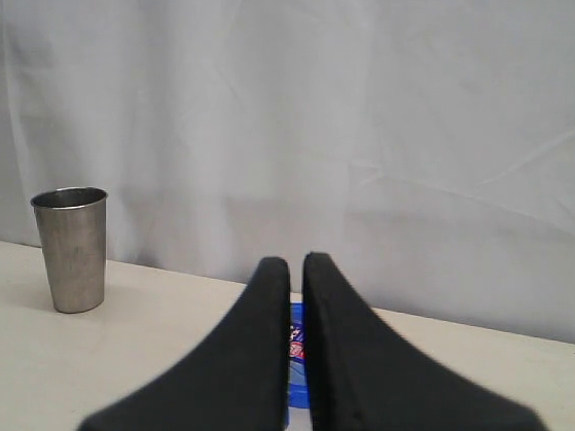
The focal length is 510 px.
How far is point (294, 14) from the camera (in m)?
0.653
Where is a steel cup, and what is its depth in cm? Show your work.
Location: (72, 248)
Edge pixels: (69, 188), (69, 313)
Size in the image = 313 - 188 = 125 px
Real size ≈ 16.7 cm
Distance = focal length · real size / size in the image = 510 · 16.7 / 125 = 68.1 cm
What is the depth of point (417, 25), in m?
0.606
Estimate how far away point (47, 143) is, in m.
0.842
